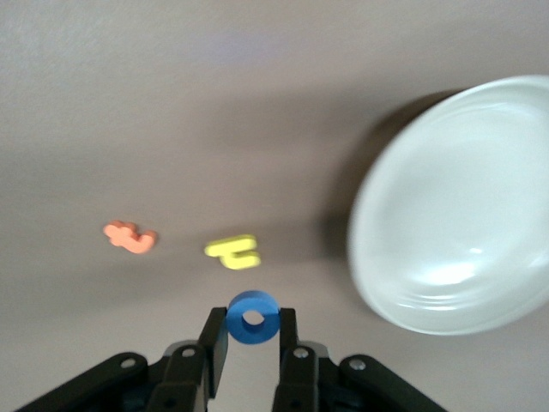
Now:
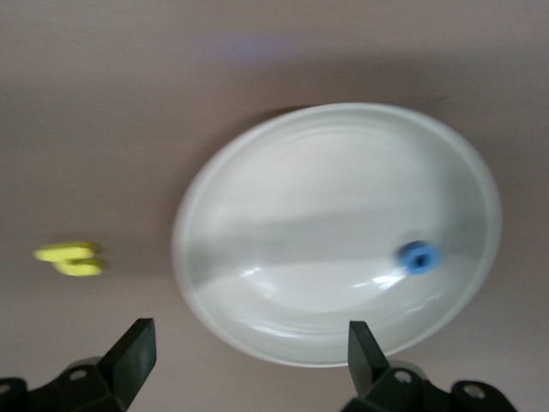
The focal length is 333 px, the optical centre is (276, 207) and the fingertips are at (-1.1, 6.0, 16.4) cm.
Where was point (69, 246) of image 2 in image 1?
[236, 239]
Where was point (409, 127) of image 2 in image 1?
out of view
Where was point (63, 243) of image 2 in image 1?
[229, 237]
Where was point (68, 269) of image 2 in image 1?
[231, 263]
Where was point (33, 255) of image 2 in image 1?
[204, 251]
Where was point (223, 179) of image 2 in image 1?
[396, 158]
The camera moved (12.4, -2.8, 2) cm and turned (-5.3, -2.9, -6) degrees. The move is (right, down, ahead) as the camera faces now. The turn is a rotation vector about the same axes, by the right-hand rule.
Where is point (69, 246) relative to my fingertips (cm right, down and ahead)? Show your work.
In image 1: (236, 239)
Lens distortion: small
Without the rotation = (236, 239) rotated by (5.3, 2.9, 6) degrees = (252, 205)
Parallax in x = 252 − 69 = 183 px
Pixels from centre = 252 − 276 = -24 px
Depth = (focal length × move right − pixels from centre × move ahead) ÷ parallax = (333 × 12.4 − (-24) × 2) ÷ 183 = (4129.2 − (-48)) ÷ 183 = 4177.2 ÷ 183 = 22.8 cm
Right of the camera = (x − centre x) × depth ÷ focal length = (69 − 276) × 22.8 ÷ 333 = -14.2 cm
Down from the camera = (y − centre y) × depth ÷ focal length = (246 − 207) × 22.8 ÷ 333 = 2.7 cm
From the fingertips = (right, down, depth) − fingertips = (-14.2, 2.7, 22.8) − (-1.1, 6.0, 16.4) = (-13.1, -3.3, 6.4) cm
Between the fingers? no
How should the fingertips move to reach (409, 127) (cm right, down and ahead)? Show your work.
In image 1: out of view, so can't triangulate
Estimated depth ≈ 18.1 cm
Right of the camera = (x − centre x) × depth ÷ focal length = (409 − 276) × 18.1 ÷ 333 = 7.2 cm
Down from the camera = (y − centre y) × depth ÷ focal length = (127 − 207) × 18.1 ÷ 333 = -4.3 cm
From the fingertips = (right, down, depth) − fingertips = (7.2, -4.3, 18.1) − (-1.1, 6.0, 16.4) = (8.3, -10.3, 1.7) cm
Between the fingers? no
